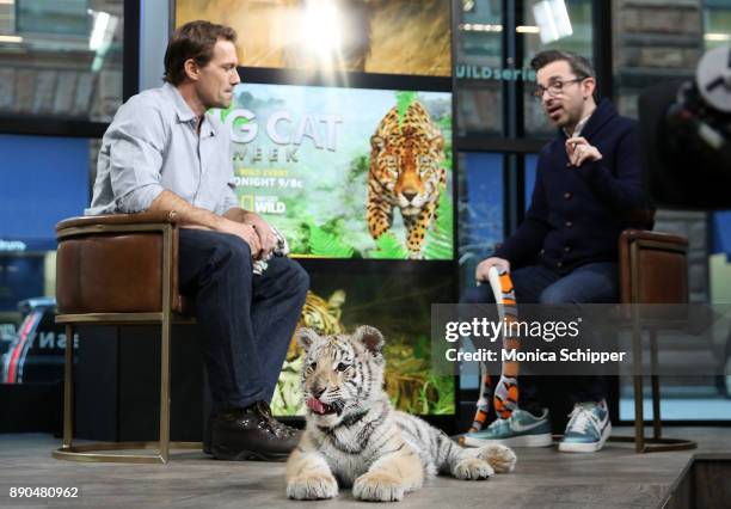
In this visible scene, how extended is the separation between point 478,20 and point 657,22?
2.86m

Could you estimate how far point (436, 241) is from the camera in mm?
4465

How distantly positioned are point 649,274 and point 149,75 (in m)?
2.16

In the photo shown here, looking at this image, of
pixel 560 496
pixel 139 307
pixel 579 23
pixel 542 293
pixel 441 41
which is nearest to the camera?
pixel 560 496

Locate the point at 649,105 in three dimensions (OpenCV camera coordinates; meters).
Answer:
(0.30, -0.16, 1.16)

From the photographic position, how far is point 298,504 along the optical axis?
87.2 inches

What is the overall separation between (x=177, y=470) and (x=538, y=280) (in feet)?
5.40

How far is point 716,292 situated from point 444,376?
2897 mm

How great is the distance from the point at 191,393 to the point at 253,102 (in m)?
1.16

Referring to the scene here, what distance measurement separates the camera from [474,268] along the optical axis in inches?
212

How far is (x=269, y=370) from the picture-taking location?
3418 mm

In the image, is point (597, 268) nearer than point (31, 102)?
Yes

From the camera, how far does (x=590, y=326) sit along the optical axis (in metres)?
3.79

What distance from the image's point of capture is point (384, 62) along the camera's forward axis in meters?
4.50

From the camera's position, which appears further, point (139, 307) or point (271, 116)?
point (271, 116)

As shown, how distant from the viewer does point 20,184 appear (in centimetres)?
489

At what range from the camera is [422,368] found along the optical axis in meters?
4.45

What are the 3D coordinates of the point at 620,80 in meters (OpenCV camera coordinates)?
(1.70, -1.16, 7.30)

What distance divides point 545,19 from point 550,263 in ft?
5.85

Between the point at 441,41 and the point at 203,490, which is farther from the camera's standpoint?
the point at 441,41

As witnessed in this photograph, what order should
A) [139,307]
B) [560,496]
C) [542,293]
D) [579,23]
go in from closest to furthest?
[560,496] < [139,307] < [542,293] < [579,23]

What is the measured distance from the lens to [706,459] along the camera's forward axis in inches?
132

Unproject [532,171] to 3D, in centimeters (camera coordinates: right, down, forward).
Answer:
(81, -40, 530)
